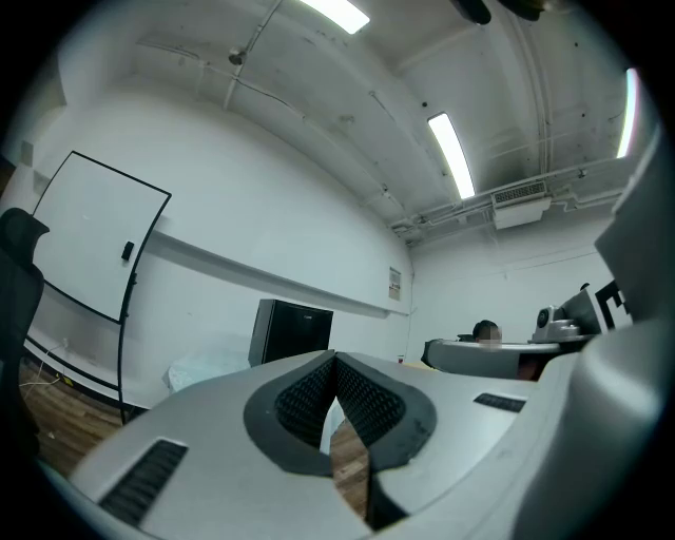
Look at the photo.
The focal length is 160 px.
Distance, the spot at x=334, y=190 to the spot at x=365, y=347 in m? Answer: Roughly 2.23 meters
How much more depth does the spot at x=361, y=236 have than the spot at x=214, y=197 in m? Answer: Roughly 1.19 meters
Estimate the distance from the camera to the spot at x=365, y=347. Report lengths in m. Answer: Roughly 2.11 meters
The spot at x=456, y=261 or the spot at x=392, y=162, farther from camera? Answer: The spot at x=456, y=261
So how far away from us is the spot at x=329, y=330 in this picture in m? Answer: Roughly 1.00 meters
How far is the spot at x=334, y=190 from me, looking through this camera in m? Answer: Roughly 2.03 meters
